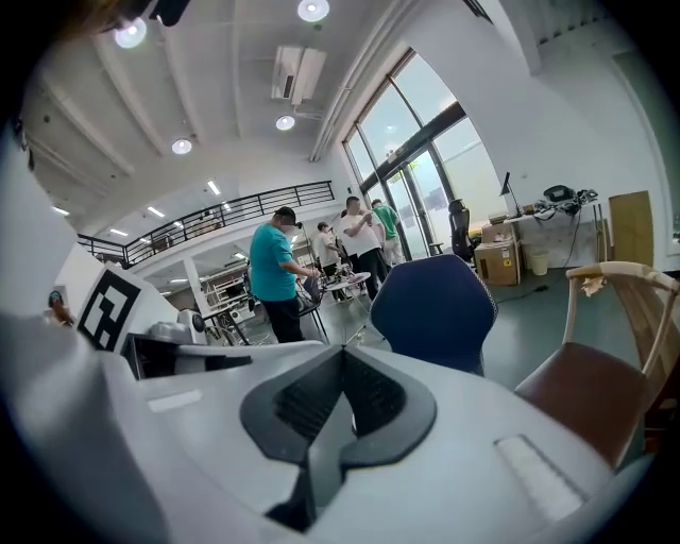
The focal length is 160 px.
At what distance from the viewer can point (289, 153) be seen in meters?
4.54

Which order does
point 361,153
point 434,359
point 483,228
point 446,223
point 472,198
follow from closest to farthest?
point 434,359 → point 483,228 → point 472,198 → point 446,223 → point 361,153

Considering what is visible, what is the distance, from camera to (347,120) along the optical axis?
11.084ft

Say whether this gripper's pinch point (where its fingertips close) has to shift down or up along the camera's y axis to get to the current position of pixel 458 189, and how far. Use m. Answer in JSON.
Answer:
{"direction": "up", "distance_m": 1.407}

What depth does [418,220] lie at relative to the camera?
3203 mm

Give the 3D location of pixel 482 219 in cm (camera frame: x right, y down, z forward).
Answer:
(227.0, -79.1, 206.4)

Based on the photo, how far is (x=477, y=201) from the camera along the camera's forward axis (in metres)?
2.04

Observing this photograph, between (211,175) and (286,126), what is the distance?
8.997 ft

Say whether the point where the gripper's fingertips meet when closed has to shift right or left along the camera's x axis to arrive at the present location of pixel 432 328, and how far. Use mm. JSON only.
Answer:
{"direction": "right", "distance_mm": 318}

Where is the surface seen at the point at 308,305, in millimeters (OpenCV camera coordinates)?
(-384, 418, 1744)

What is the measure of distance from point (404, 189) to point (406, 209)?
1.501ft

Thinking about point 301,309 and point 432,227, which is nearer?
point 301,309

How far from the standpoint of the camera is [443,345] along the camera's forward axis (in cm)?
48.2

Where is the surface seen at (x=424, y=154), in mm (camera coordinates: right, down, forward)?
(1569, -2192, 2525)

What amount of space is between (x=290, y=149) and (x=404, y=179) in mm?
3972

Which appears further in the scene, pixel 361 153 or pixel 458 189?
pixel 361 153

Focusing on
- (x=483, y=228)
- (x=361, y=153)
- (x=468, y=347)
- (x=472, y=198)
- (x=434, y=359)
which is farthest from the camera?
(x=361, y=153)

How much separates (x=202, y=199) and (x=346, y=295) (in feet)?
17.11

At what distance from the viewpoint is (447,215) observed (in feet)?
8.60

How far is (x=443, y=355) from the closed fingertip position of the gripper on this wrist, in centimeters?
60.0

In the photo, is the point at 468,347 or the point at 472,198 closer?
the point at 468,347

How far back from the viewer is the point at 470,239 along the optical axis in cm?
185.9

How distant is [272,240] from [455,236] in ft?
7.04

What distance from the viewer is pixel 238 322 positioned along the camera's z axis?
3727 millimetres

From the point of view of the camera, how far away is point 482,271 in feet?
5.27

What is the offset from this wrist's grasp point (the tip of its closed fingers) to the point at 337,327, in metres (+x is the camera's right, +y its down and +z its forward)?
(-0.066, 0.706, 1.859)

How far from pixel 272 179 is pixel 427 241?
188.95 inches
